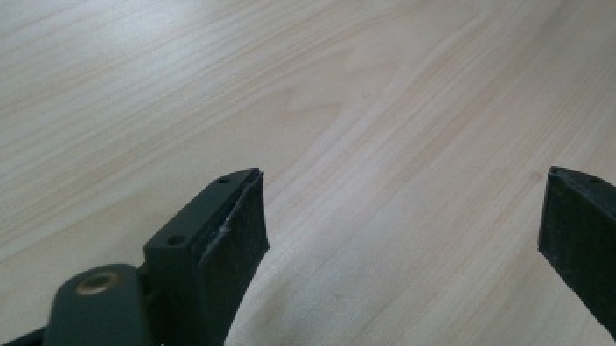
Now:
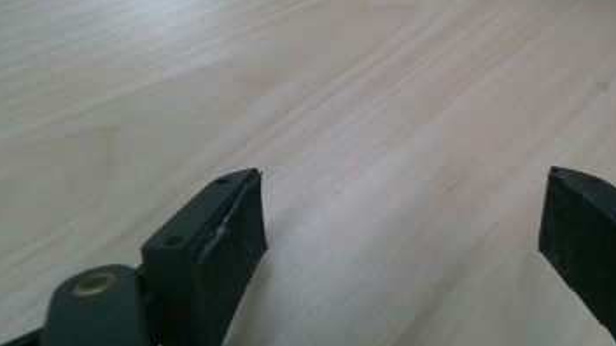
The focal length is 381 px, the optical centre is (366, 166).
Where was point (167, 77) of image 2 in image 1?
[70, 221]
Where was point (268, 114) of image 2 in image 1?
hidden
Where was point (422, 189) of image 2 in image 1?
[336, 327]
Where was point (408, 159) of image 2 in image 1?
[323, 292]
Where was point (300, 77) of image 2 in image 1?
hidden
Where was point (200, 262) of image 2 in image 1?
on the gripper
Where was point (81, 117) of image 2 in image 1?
out of view
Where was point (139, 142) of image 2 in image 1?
[32, 305]
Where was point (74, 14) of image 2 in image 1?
out of view
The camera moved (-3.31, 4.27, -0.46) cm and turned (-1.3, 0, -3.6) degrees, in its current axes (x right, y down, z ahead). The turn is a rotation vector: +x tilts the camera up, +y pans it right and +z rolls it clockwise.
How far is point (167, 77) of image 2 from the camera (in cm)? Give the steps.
Same point in image 1: (70, 221)
Lens distortion: small
Without the rotation = (70, 221) rotated by (1.3, 0, 3.6) degrees = (68, 194)
Shift in y = 194 − 77 = 117 px
Pixels from centre = 194 − 166 = 28 px
Depth = (focal length × move down − pixels from centre × move ahead) ÷ shift = (381 × 4.27 − 28 × (-0.46)) ÷ 117 = (1626.87 − (-12.88)) ÷ 117 = 1639.75 ÷ 117 = 14.0 cm
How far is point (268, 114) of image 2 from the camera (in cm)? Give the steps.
Same point in image 1: hidden, so can't triangulate
Depth ≈ 13.8 cm
